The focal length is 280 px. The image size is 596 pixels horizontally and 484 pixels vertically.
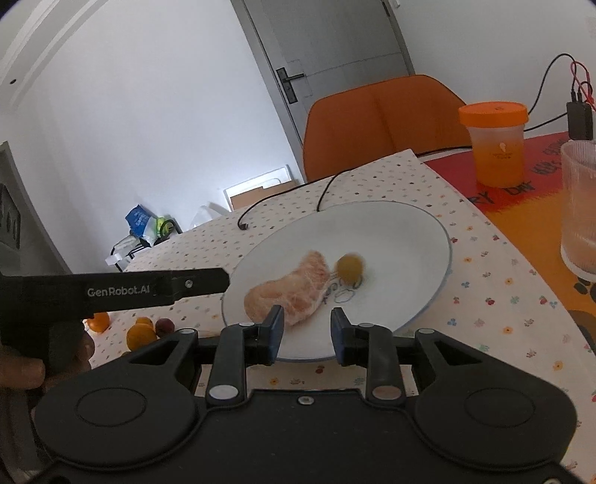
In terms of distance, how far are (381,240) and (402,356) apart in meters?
0.203

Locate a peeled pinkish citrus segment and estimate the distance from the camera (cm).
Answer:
(294,290), 23.6 cm

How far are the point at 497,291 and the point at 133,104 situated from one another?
6.943 ft

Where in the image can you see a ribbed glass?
(579, 209)

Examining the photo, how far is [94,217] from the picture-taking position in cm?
188.3

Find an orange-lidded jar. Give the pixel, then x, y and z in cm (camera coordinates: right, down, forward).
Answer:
(497, 143), at (23.9, -12.8, 27.0)

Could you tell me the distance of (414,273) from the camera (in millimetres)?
221

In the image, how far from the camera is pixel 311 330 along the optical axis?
221mm

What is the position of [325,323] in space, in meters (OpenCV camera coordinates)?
(0.016, 0.063, 0.222)

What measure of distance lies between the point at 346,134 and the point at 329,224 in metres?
0.437

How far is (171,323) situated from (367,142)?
24.01 inches

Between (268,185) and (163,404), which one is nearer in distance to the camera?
(163,404)

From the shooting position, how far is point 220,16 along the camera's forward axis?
3.943ft

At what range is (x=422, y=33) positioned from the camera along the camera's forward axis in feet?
3.306

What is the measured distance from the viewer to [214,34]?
4.154 ft

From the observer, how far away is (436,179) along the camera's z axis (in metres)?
0.370

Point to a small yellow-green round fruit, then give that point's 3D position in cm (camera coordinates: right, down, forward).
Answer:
(349,268), at (3.9, 2.0, 24.7)

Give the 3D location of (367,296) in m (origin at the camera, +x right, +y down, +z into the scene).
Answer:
(0.052, 0.043, 0.232)

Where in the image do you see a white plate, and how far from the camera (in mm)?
(410, 238), 250 mm

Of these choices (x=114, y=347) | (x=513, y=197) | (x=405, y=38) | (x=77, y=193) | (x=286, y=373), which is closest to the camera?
(x=286, y=373)

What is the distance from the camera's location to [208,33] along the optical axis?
1.261 meters

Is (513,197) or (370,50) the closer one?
(513,197)
